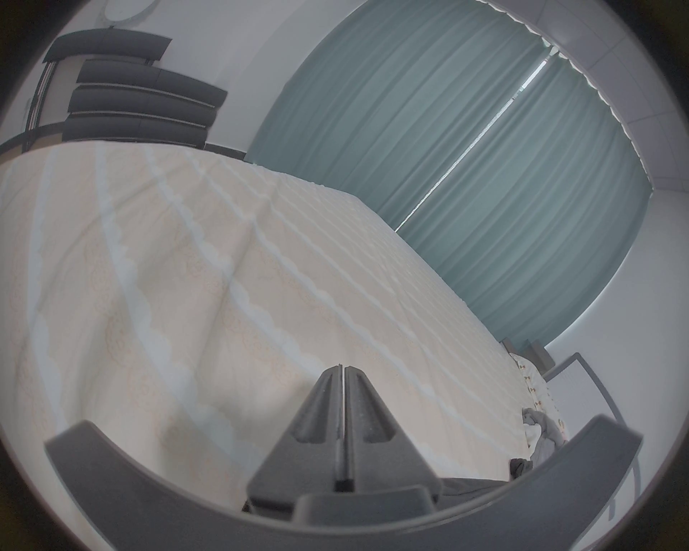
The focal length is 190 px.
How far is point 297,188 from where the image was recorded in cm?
45.6

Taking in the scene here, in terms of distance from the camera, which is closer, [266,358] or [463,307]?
[266,358]

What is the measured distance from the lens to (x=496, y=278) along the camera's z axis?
1.140 m

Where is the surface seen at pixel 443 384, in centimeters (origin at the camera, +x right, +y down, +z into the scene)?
(14.9, 16.1, 23.3)

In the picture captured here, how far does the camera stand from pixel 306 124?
136.1cm

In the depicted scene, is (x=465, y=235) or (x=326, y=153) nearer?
(x=465, y=235)

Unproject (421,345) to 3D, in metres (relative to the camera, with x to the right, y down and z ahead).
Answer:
(0.124, 0.112, 0.274)

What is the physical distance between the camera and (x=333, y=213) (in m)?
0.495

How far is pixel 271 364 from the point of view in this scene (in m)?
0.118

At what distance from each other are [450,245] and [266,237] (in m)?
1.312

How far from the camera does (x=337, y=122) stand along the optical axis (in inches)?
50.02

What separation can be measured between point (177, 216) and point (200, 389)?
6.48 inches

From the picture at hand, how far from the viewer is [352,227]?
50.8cm

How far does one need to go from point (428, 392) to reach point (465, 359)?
24.4cm

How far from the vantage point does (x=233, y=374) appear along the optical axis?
97 millimetres

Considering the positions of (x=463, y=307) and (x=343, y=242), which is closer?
(x=343, y=242)

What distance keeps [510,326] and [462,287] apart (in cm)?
61.1

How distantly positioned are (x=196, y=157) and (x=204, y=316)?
1.034 feet

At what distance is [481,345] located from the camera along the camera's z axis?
567mm

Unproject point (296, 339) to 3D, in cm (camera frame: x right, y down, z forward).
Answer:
(-3.9, 5.3, 14.7)

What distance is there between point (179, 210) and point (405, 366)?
1.034 feet

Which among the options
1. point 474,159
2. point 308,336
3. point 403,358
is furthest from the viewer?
point 474,159

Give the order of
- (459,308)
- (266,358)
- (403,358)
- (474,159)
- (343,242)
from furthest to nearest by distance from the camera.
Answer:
(474,159)
(459,308)
(343,242)
(403,358)
(266,358)
